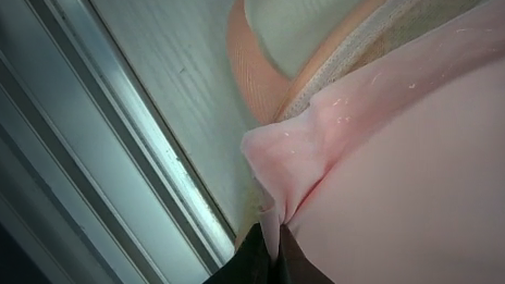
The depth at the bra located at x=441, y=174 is 18.0 cm.
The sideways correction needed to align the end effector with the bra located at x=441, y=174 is 7.1 cm to the right.
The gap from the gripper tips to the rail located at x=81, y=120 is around 9.4 cm.
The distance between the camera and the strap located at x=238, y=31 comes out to 16.9 cm.
